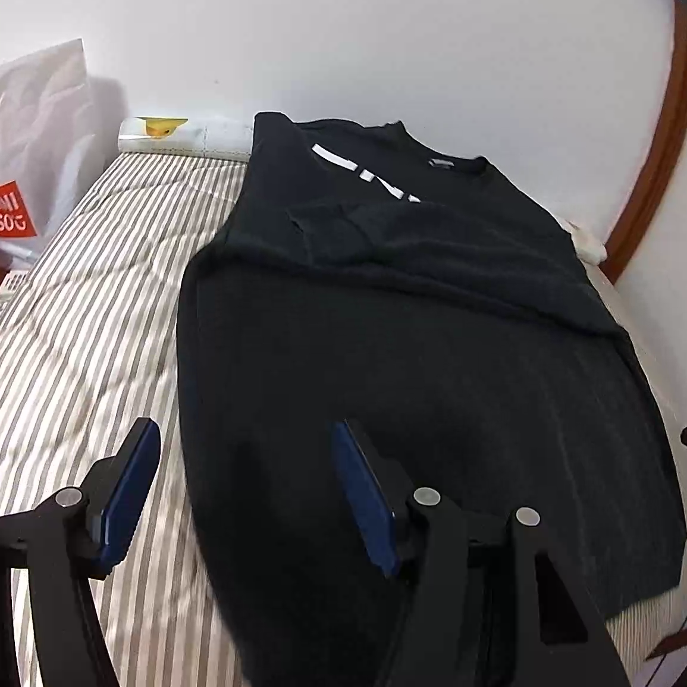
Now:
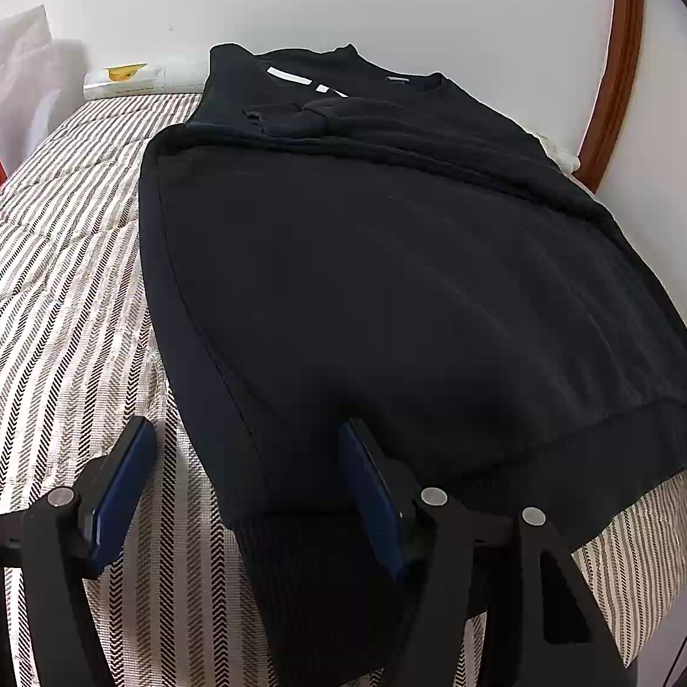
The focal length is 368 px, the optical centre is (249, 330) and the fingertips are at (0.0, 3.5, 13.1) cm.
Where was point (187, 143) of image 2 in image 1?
[227, 259]
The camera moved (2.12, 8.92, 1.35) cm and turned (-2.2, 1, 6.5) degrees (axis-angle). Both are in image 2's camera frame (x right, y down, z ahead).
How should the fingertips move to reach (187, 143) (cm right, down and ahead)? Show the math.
In image 1: (227, 259)
Lens distortion: too large to triangulate
Depth ≈ 25.8 cm
Right of the camera ≈ -4.8 cm
Down from the camera ≈ -14.6 cm
From the fingertips = (right, down, depth) - fingertips = (-4.8, -14.6, 25.8) - (0.0, 3.5, 13.1) = (-4.8, -18.1, 12.7) cm
Between the fingers? no
